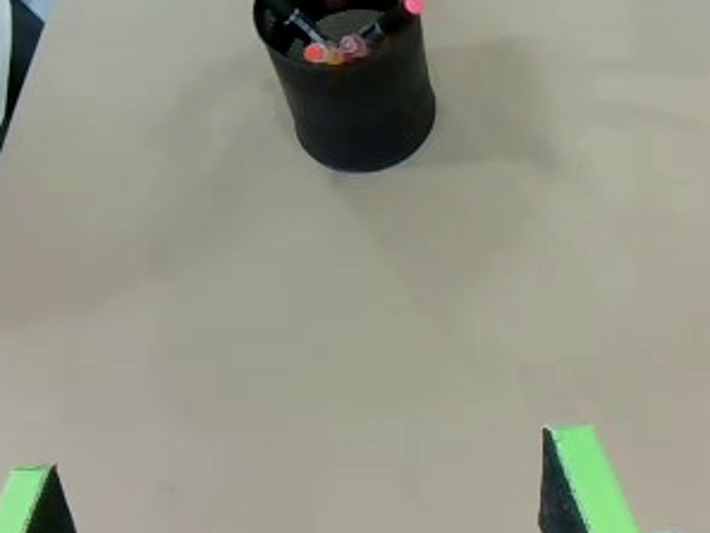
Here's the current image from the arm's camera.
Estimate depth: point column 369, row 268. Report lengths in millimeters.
roughly 457 millimeters

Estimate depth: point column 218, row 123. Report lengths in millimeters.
roughly 508 millimeters

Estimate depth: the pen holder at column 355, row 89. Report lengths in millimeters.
roughly 415 millimeters

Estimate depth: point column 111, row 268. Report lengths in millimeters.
roughly 480 millimeters

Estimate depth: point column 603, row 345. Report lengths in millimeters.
roughly 421 millimeters

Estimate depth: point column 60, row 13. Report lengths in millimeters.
roughly 570 millimeters

